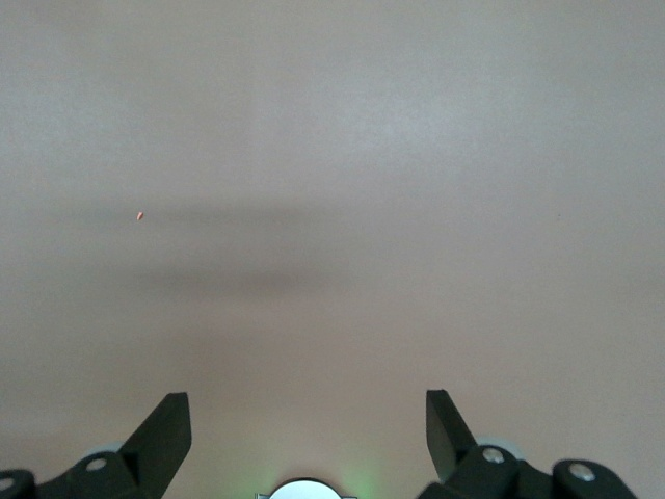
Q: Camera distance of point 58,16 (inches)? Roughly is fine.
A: 22in
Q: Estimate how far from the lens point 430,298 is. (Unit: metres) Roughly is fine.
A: 0.65m
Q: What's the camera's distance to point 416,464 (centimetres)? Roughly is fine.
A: 72cm
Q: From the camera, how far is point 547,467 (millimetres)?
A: 719mm
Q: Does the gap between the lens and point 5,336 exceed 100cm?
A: No
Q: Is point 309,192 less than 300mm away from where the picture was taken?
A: No
